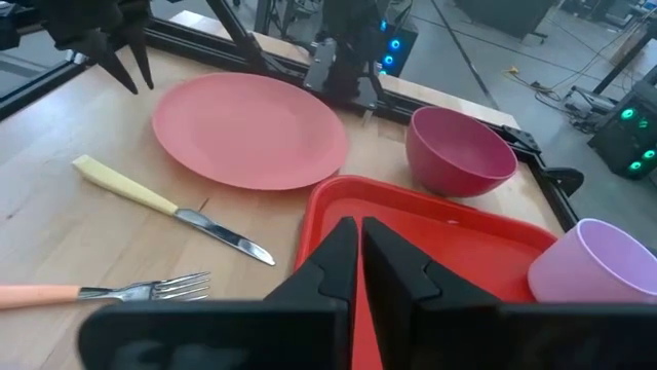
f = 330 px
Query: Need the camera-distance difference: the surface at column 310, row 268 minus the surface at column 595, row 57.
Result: -401.3cm.
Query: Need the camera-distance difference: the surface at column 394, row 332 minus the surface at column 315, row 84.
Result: -46.8cm.
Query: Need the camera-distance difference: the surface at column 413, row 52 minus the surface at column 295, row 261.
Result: 338.6cm.
